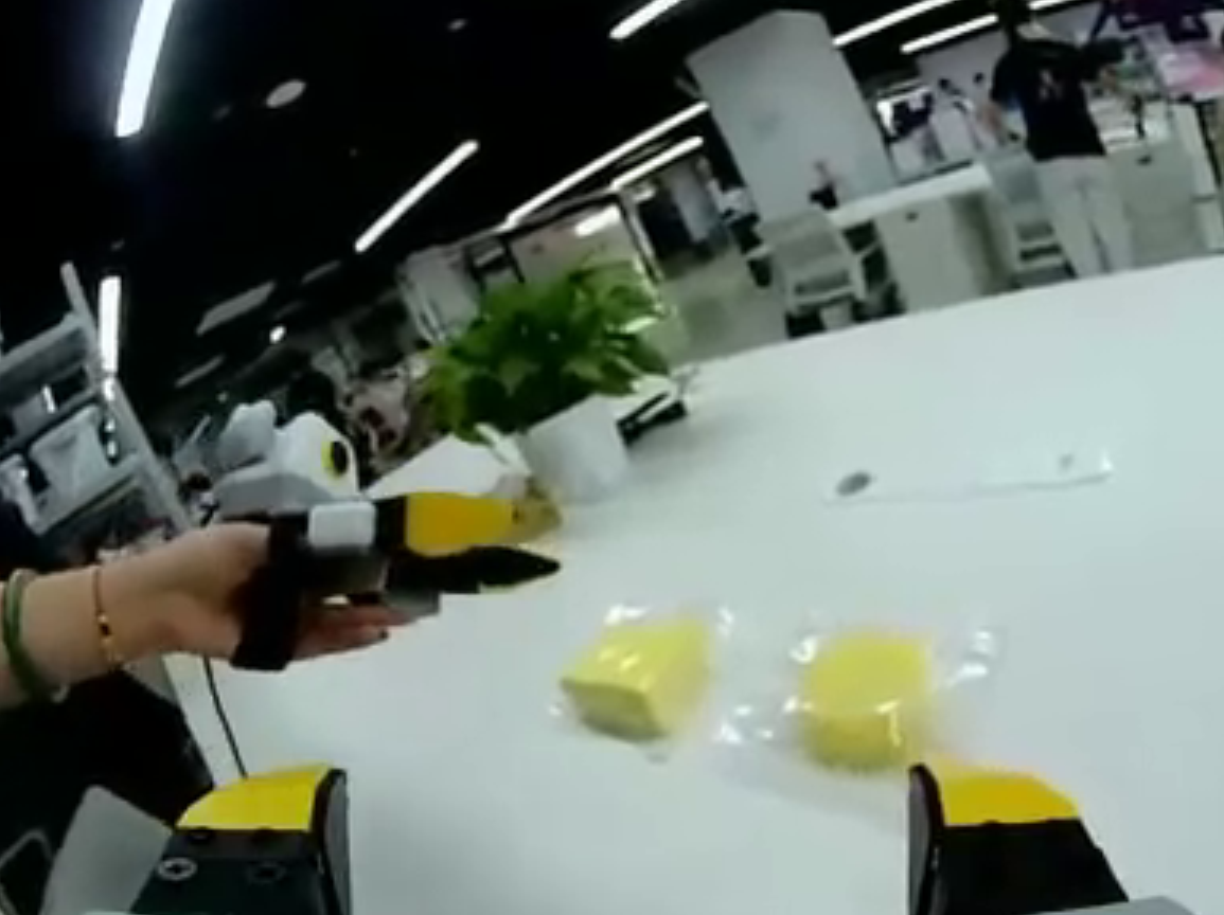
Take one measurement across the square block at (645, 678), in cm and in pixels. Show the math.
True size ≈ 10.8 cm
Opposite edges: (561, 678), (710, 678)
Size in the image = 710 - 561 = 149 px
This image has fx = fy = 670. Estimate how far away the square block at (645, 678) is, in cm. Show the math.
Depth = focal length * true size / size in the image = 670 * 10.8 / 149 = 48.6 cm
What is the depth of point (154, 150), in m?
2.68
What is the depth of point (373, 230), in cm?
510.5
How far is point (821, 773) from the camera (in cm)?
34.3
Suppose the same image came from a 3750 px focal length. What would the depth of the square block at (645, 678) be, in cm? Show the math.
Depth = focal length * true size / size in the image = 3750 * 10.8 / 149 = 271.8 cm
